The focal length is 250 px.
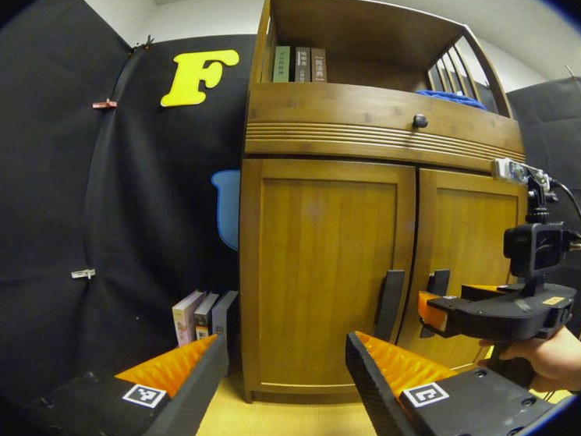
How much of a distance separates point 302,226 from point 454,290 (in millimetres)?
309

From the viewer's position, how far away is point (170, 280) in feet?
2.63

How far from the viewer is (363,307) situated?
1.252ft

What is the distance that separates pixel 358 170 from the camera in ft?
1.20

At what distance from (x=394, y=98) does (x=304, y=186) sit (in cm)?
23.8

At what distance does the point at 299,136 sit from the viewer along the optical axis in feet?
1.21

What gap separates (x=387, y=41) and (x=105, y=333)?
5.263ft

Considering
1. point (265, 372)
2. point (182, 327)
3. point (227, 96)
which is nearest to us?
point (265, 372)

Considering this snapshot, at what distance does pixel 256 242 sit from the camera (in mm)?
379

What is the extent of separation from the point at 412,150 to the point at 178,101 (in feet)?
2.68

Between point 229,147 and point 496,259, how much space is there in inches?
32.09

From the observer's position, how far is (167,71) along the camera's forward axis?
748 millimetres

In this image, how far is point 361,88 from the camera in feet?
1.19

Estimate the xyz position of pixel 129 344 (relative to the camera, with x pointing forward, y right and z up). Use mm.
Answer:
(769, -686, -614)

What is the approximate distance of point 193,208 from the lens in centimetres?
78.9

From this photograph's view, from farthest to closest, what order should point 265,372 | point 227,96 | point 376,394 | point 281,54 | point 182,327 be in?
1. point 227,96
2. point 281,54
3. point 182,327
4. point 265,372
5. point 376,394

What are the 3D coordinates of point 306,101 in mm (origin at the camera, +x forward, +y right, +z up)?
(366, 28, 215)

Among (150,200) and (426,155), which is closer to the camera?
(426,155)

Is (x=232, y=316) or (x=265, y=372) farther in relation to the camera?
(x=232, y=316)

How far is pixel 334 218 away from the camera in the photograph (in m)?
0.38

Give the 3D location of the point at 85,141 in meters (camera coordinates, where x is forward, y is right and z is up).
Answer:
(0.634, -0.740, 0.318)

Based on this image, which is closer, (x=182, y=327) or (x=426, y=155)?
(x=426, y=155)

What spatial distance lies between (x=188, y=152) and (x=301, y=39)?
0.58 m
